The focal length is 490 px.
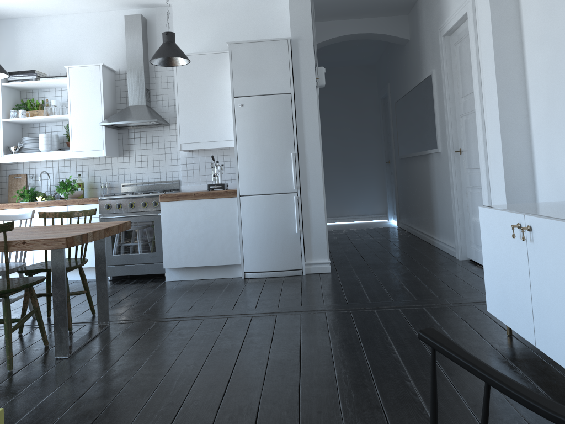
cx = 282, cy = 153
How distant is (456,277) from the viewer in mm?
4260

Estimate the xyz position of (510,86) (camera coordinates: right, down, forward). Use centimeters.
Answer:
(159, -47, 338)

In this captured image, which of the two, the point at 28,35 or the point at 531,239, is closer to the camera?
the point at 531,239

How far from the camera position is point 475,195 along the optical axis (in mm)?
4680

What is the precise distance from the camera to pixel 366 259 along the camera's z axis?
17.8ft

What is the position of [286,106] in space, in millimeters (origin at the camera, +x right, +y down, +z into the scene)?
(36, -471, 4852)

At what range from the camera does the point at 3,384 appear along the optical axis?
99.1 inches

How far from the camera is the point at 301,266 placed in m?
4.78

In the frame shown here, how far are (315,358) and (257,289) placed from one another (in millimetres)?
1767

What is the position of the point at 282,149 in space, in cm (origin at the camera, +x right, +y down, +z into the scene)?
(0, -5, 483)

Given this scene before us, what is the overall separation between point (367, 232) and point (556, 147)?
16.4 ft

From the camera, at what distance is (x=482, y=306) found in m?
3.35

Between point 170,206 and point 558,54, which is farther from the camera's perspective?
point 170,206

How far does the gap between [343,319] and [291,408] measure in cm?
126

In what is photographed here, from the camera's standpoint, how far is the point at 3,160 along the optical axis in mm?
5443

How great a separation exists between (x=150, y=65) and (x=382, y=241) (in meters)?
3.83

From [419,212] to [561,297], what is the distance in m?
4.88

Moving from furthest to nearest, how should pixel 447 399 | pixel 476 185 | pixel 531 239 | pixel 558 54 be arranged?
pixel 476 185, pixel 558 54, pixel 531 239, pixel 447 399

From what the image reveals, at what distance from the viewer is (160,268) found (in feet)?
16.5

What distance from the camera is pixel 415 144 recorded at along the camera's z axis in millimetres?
6678

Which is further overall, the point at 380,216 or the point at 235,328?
the point at 380,216

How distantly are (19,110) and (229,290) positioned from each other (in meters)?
3.28

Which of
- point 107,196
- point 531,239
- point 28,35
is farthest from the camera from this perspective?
point 28,35
